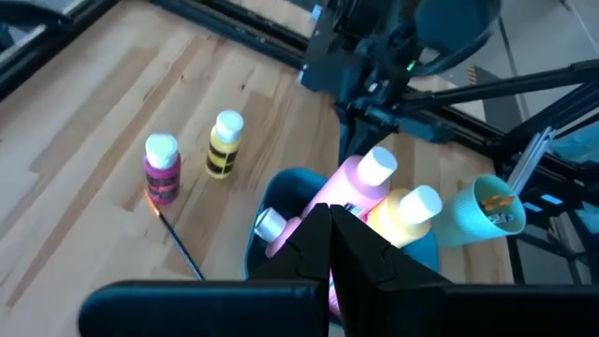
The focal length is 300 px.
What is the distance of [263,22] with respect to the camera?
21.22 inches

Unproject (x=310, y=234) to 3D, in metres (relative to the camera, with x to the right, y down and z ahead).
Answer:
(0.002, 0.017, 0.080)

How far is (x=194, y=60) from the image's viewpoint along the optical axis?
18.34 inches

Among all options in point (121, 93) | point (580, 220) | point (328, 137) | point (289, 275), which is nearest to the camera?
point (289, 275)

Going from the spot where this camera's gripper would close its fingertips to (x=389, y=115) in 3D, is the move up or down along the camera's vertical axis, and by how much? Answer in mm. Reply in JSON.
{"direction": "up", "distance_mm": 78}

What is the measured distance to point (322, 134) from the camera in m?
0.481

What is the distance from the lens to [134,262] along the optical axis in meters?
0.305

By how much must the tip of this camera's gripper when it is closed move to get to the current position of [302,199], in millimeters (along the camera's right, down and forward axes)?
(-8, 16, 254)

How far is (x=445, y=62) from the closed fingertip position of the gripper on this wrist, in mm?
206

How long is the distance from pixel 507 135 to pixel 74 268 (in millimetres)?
688

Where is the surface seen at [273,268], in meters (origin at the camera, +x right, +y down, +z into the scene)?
(-0.006, 0.020, 0.063)

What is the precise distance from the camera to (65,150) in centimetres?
33.6

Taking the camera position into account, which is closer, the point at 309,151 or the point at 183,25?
the point at 309,151

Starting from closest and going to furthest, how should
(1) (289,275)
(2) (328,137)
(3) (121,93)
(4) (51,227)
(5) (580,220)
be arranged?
(1) (289,275) < (4) (51,227) < (3) (121,93) < (2) (328,137) < (5) (580,220)

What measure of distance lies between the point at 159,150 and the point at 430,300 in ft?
0.900

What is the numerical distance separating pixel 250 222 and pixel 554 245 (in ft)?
7.347

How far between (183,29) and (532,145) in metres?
0.626

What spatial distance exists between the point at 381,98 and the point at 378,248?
10.63 inches

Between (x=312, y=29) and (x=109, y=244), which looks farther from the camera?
(x=312, y=29)

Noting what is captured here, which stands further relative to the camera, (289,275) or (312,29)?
(312,29)

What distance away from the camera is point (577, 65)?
0.439 metres

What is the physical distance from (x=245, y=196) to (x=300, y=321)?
14.02 inches

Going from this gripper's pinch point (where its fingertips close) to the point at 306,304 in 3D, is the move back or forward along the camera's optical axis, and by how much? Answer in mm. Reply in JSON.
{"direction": "back", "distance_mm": 75}

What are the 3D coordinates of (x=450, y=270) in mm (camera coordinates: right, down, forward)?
(216, 143, 435)

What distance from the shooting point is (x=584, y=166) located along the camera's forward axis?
64.7 centimetres

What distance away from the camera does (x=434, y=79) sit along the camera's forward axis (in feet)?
2.211

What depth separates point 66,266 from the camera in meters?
0.285
